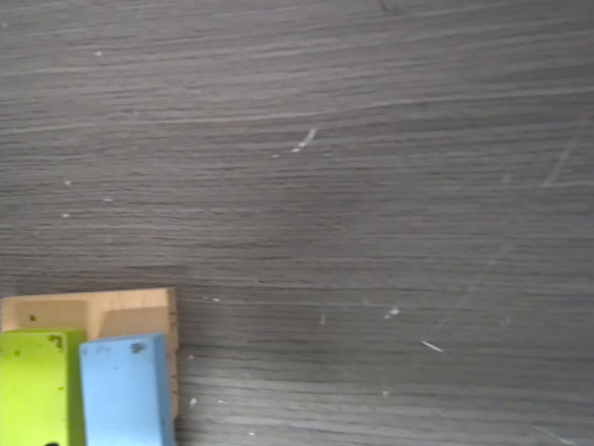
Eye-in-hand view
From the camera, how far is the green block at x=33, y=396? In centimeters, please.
~11.4 centimeters
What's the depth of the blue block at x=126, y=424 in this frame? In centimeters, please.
~11.6 centimeters
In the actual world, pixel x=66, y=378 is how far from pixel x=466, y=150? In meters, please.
~0.172 meters
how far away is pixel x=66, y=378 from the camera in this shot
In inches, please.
~4.6 inches
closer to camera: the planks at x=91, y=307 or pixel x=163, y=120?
the planks at x=91, y=307
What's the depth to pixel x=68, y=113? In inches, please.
~6.1 inches
